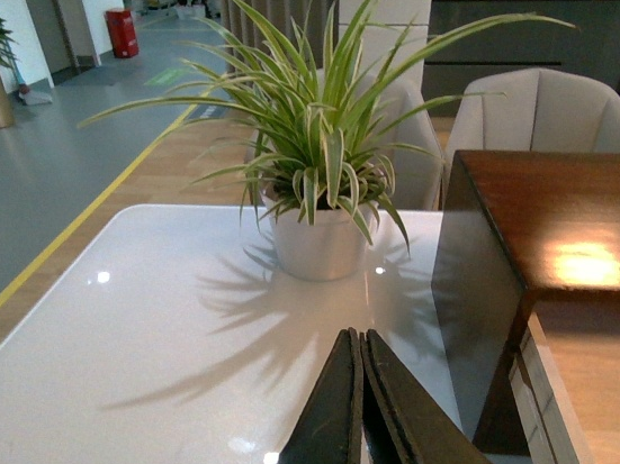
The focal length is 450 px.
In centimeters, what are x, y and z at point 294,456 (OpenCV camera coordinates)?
(-0.2, 3.2, 6.2)

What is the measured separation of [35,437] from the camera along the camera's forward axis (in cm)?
44.5

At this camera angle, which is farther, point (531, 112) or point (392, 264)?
point (531, 112)

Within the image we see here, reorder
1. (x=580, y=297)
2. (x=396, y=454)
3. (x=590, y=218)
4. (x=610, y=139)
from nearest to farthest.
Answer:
(x=396, y=454)
(x=580, y=297)
(x=590, y=218)
(x=610, y=139)

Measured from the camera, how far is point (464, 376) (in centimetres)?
43.8

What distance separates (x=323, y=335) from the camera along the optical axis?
1.849 ft

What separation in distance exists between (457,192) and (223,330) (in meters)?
0.332

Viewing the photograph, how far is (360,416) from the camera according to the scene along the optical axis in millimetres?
71

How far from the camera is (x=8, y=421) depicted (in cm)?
46.2

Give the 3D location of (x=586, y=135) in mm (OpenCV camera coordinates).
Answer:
(640, -223, 1034)

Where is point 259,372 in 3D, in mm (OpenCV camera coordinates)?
(-58, 163, 512)

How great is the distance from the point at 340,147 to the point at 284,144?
0.112 meters

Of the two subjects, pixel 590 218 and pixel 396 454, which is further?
pixel 590 218

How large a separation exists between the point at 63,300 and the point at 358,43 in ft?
1.729

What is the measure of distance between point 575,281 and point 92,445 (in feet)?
1.505

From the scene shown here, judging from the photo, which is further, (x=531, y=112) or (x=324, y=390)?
(x=531, y=112)

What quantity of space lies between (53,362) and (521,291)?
1.702ft

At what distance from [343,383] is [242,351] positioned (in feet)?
1.602

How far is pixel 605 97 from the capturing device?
1017mm

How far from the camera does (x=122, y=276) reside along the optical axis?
672 millimetres

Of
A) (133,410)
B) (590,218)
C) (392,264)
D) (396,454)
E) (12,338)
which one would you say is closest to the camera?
(396,454)

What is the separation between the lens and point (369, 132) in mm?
648

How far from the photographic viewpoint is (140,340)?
559mm
